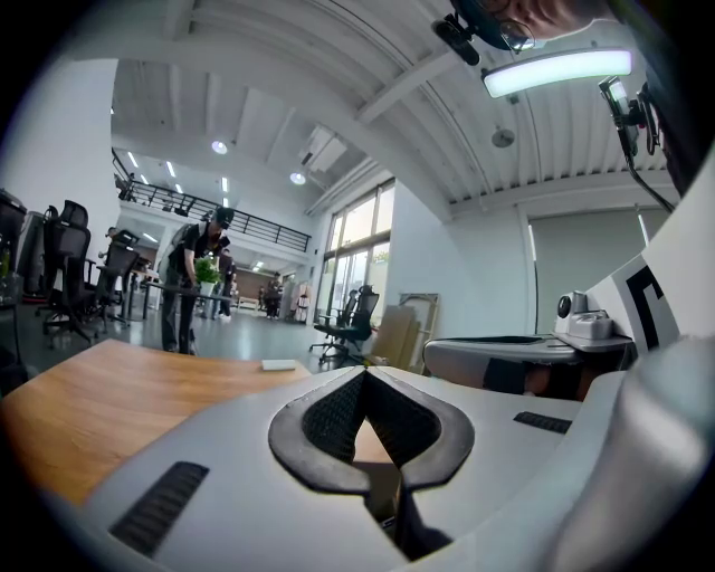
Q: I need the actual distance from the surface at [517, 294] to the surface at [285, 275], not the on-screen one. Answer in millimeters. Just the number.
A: 6392
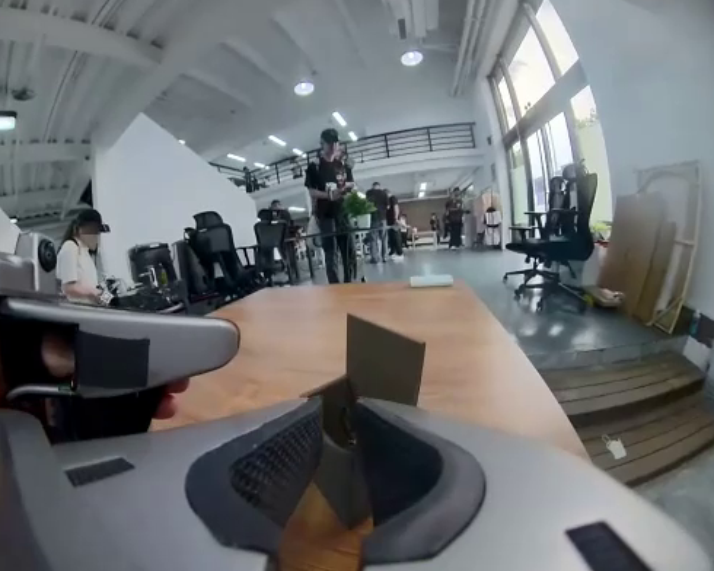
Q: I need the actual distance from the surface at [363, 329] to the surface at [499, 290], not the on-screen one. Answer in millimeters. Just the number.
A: 2391
